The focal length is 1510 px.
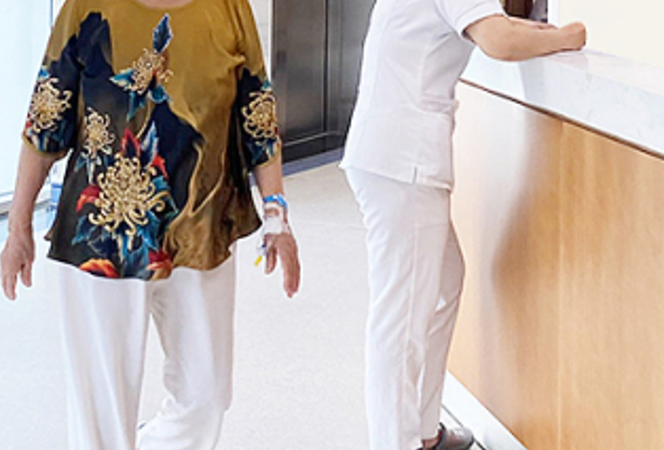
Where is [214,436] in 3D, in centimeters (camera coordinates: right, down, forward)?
(-29, 52, 375)

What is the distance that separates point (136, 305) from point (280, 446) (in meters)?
1.47

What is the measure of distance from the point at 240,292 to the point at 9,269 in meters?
3.38

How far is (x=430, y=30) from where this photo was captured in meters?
4.15

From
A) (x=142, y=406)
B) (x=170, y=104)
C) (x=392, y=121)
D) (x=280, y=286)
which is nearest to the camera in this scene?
(x=170, y=104)

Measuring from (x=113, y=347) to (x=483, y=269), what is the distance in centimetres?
159

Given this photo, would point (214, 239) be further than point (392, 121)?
No

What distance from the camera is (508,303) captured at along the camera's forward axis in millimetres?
4476

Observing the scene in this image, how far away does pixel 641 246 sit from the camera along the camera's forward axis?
3480 millimetres

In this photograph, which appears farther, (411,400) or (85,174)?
(411,400)

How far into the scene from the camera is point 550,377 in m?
4.12

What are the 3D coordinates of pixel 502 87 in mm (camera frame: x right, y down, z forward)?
(507, -409, 4473)

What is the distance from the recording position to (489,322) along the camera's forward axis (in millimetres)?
4682

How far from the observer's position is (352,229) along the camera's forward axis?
8.29 m

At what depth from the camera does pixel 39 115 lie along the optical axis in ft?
11.3

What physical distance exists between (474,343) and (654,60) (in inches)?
111

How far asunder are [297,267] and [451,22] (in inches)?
33.1

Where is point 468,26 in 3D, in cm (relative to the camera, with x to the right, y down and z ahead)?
(36, -53, 398)

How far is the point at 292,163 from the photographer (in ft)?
34.9

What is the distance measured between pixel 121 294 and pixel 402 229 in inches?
41.4

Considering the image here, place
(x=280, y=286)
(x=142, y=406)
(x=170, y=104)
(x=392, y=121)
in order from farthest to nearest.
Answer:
(x=280, y=286) → (x=142, y=406) → (x=392, y=121) → (x=170, y=104)

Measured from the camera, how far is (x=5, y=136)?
29.2 feet

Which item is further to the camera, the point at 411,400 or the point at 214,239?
the point at 411,400
